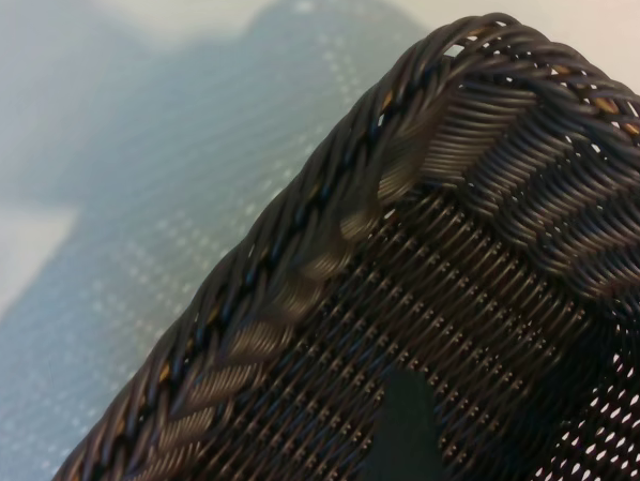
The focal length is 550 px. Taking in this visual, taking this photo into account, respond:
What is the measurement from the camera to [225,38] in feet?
0.854

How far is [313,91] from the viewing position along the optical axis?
0.877 feet

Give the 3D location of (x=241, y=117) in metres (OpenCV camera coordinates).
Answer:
(-0.038, -0.059, 0.263)

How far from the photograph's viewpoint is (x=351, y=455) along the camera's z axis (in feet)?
0.877

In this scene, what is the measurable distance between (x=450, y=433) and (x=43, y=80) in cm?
25.3

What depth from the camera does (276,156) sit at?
267mm

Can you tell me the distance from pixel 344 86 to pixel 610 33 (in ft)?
0.484

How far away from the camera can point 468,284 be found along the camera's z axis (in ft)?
0.888

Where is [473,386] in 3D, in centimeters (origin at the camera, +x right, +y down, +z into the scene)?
(7.6, 7.2, 27.6)

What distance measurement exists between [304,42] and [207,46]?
0.046 meters

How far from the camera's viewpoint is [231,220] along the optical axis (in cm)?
26.6

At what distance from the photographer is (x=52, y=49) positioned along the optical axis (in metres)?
0.254

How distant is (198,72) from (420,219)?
126mm

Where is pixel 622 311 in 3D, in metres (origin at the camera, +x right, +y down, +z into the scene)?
(0.148, 0.035, 0.272)

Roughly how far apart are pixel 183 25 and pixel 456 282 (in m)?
0.178

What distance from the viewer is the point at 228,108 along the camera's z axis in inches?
10.32

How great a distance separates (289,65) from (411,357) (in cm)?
15.3

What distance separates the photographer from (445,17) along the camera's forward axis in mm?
276
